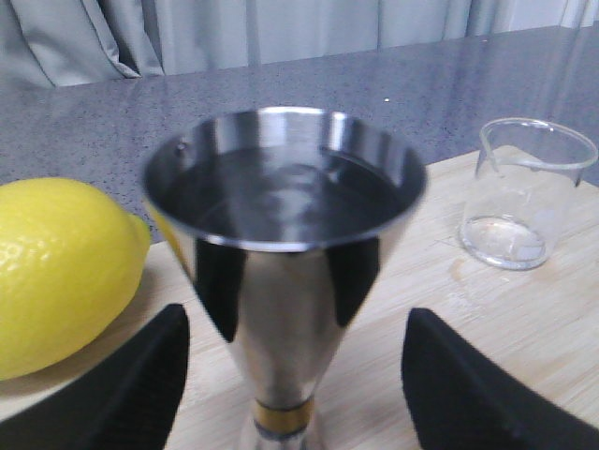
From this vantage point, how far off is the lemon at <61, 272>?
about 15.2 cm
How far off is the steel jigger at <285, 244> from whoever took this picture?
about 6.0 cm
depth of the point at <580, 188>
about 29.7 cm
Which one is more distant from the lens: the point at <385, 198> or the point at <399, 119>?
the point at <399, 119>
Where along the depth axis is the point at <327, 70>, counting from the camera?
about 55.6 cm
